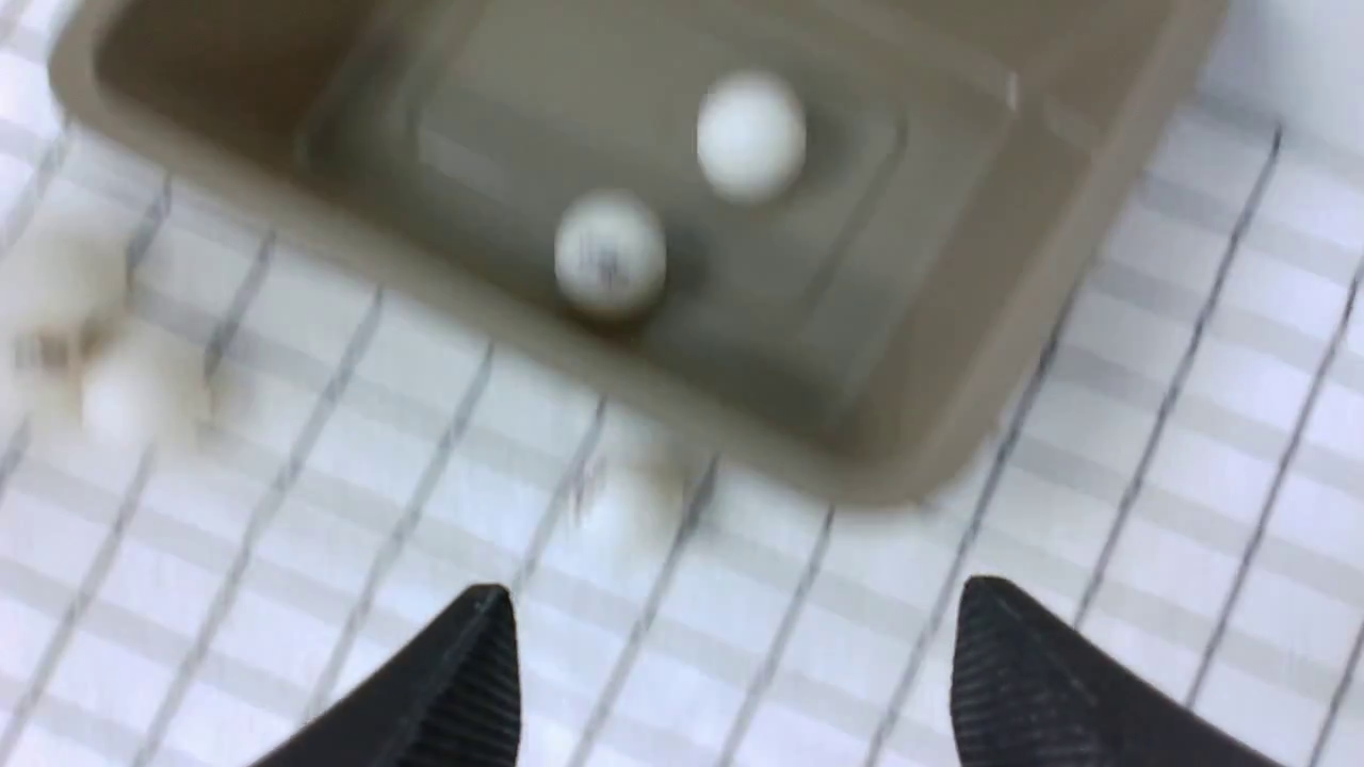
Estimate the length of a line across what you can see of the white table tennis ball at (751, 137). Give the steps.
Actual size ≈ 4.0 cm
Opposite edges: (696, 137), (806, 137)
Size in the image = 806 - 696 = 110 px
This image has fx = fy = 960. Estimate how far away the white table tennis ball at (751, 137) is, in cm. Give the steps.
Depth = focal length · actual size / size in the image = 960 · 4.0 / 110 = 34.9 cm
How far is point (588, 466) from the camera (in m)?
0.358
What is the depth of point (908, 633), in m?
0.349
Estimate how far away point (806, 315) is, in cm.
36.3
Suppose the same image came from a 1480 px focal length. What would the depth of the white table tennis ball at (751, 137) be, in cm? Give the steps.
Depth = focal length · actual size / size in the image = 1480 · 4.0 / 110 = 53.8 cm
